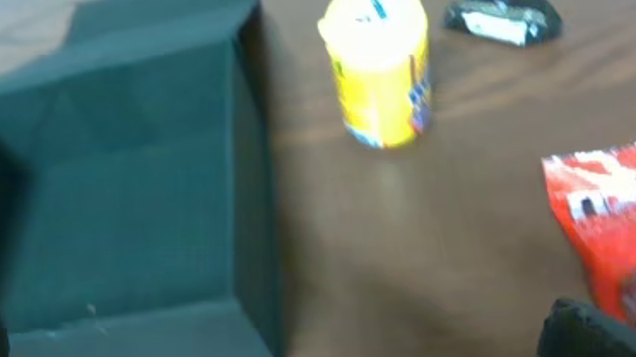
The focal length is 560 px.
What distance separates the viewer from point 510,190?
0.326m

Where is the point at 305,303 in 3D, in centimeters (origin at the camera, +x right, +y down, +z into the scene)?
(-0.8, 6.7, 30.5)

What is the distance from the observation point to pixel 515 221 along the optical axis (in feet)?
1.031

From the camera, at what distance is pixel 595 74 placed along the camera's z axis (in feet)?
1.214

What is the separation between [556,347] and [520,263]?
21.3 cm

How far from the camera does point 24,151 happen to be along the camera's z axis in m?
0.390

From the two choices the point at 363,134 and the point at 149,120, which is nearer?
the point at 363,134

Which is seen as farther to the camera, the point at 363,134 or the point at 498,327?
the point at 363,134

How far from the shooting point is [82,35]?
1.706ft

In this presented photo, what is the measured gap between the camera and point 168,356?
0.255 meters

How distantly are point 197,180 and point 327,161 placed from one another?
89 millimetres

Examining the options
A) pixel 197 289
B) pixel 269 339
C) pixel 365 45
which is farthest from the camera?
pixel 197 289

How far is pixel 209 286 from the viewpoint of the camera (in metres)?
0.320

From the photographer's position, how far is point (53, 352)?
24.0 centimetres

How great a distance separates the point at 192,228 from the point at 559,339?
28.0 cm

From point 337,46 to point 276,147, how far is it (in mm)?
99

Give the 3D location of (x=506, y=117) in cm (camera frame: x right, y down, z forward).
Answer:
(11.9, -4.0, 36.0)

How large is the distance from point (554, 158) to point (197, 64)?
22.3 centimetres

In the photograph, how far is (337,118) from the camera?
38.7cm

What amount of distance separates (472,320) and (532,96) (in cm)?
16.1

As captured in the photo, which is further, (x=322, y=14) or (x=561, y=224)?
(x=322, y=14)

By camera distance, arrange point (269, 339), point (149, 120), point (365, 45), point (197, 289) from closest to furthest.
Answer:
point (269, 339), point (365, 45), point (197, 289), point (149, 120)

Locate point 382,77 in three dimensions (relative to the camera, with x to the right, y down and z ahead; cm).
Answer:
(3.5, -5.6, 30.9)
